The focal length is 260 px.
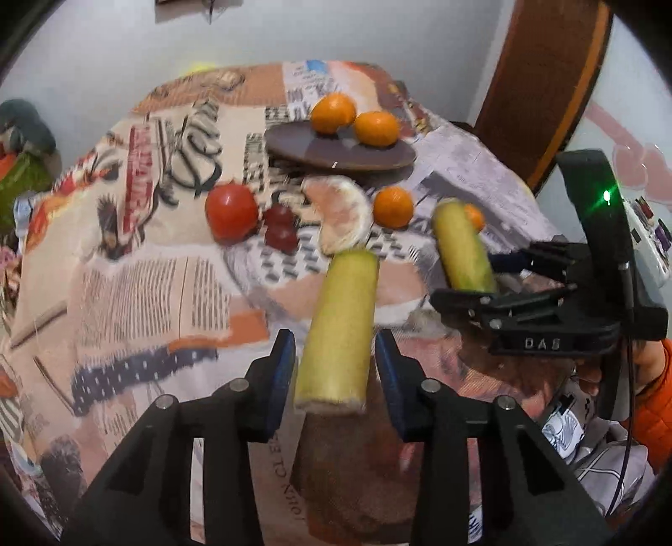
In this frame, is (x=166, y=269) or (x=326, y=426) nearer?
(x=326, y=426)

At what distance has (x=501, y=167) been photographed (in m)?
0.36

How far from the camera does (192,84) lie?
14.19 inches

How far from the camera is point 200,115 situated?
11.96 inches

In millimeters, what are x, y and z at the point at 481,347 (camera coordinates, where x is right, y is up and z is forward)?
(100, -54, 154)

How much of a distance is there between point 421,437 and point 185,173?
31.3 cm

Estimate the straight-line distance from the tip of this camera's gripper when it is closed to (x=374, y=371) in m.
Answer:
0.03

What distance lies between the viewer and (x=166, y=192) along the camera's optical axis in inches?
8.49

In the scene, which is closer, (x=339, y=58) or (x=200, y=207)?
(x=200, y=207)

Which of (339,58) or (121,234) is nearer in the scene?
(121,234)

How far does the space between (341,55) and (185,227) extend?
143.0 centimetres

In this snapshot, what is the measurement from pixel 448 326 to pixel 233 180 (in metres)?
0.25

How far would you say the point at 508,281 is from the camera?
0.703 feet

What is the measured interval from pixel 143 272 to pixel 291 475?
178 mm

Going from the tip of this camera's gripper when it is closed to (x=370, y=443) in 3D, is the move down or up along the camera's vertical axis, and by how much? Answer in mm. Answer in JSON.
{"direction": "down", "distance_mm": 56}

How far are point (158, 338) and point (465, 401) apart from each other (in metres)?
0.18

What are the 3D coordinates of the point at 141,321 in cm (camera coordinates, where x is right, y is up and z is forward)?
(-14.0, -3.7, 14.3)

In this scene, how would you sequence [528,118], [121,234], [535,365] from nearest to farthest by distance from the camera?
1. [535,365]
2. [121,234]
3. [528,118]

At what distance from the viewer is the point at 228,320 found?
0.522ft

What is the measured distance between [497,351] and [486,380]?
3.6 cm

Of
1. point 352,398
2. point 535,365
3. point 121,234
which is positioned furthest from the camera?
point 121,234

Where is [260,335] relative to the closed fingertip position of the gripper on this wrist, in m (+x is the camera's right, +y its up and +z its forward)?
(-0.048, -0.006, 0.025)

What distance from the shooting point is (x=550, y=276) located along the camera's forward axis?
0.15 meters

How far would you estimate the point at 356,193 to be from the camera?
22.4cm

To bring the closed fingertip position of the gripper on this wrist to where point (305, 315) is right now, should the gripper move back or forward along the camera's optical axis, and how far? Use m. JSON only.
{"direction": "forward", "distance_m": 0.036}

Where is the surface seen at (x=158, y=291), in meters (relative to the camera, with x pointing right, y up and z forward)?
(-0.130, -0.015, 0.156)

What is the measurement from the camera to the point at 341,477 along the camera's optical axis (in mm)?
101
